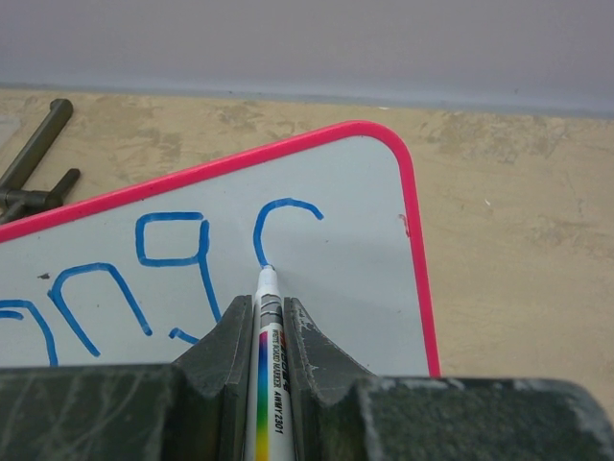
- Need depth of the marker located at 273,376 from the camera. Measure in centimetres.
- 9.8 centimeters
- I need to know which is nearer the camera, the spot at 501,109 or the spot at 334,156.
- the spot at 334,156
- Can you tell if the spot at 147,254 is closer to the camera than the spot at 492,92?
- yep
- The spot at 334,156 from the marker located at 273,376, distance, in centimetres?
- 9.7 centimeters
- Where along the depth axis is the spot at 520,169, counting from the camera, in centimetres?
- 47.5 centimeters
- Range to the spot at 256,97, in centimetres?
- 59.4 centimeters
